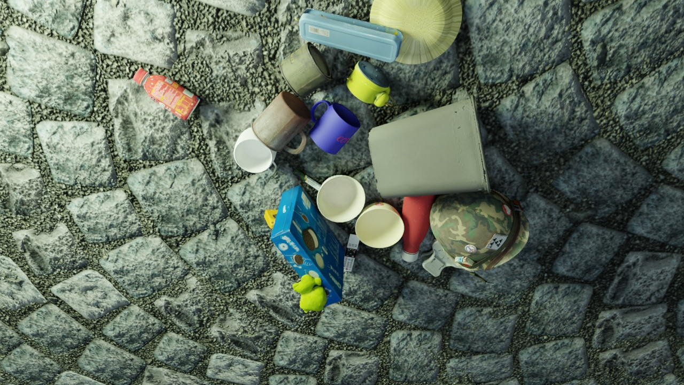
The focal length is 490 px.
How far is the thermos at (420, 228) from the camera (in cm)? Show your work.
Opposite edges: (420, 195), (408, 262)
Real size parallel to the image plane ≈ 16.7 cm
Apparent size = sqrt((420 - 408)^2 + (262 - 195)^2) = 68 px
Depth = focal length * real size / apparent size = 490 * 16.7 / 68 = 120.3 cm
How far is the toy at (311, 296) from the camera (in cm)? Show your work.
Opposite edges: (304, 274), (318, 311)
Real size parallel to the image plane ≈ 8.9 cm
Apparent size = sqrt((318 - 304)^2 + (311 - 274)^2) = 40 px
Depth = focal length * real size / apparent size = 490 * 8.9 / 40 = 109.0 cm
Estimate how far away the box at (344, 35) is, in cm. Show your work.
Opposite edges: (299, 21), (400, 47)
Real size parallel to the image plane ≈ 21.2 cm
Apparent size = sqrt((400 - 299)^2 + (47 - 21)^2) = 104 px
Depth = focal length * real size / apparent size = 490 * 21.2 / 104 = 99.9 cm
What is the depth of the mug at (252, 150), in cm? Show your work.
Opposite edges: (238, 137), (269, 168)
Real size parallel to the image plane ≈ 10.1 cm
Apparent size = sqrt((269 - 238)^2 + (168 - 137)^2) = 44 px
Depth = focal length * real size / apparent size = 490 * 10.1 / 44 = 112.5 cm
